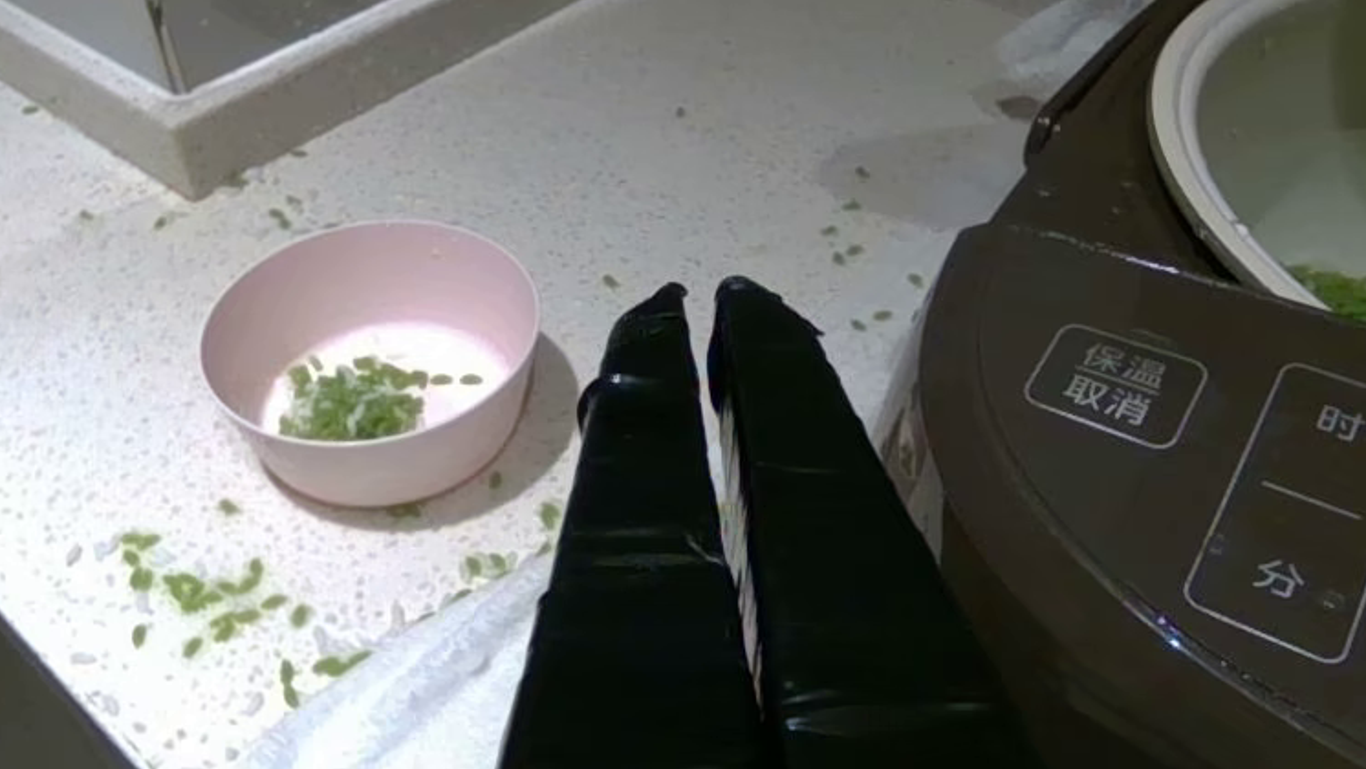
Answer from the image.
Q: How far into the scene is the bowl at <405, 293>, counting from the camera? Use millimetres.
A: 461 mm.
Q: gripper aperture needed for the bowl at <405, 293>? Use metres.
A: 0.116 m.
